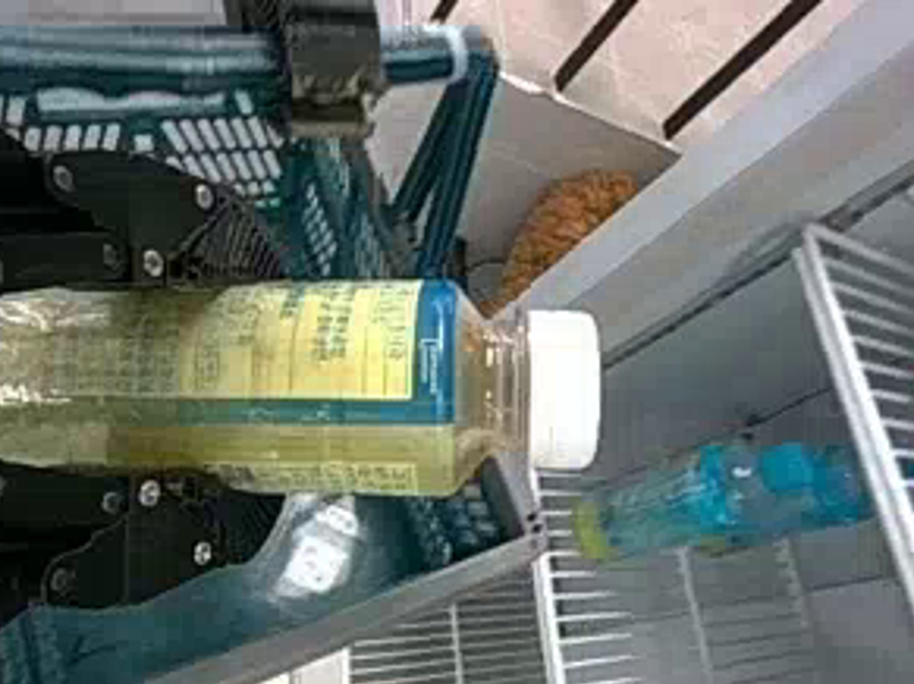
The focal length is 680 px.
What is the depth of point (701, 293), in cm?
48.7
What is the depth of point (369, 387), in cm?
15.2
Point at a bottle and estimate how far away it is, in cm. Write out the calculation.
Position in the image: (287, 384)
Edges: (266, 283), (266, 491)
Size in pixels = 491 - 283 = 208 px
Real size ≈ 5.0 cm
Depth = focal length * real size / size in pixels = 680 * 5.0 / 208 = 16.3 cm
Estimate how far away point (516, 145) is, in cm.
139.1
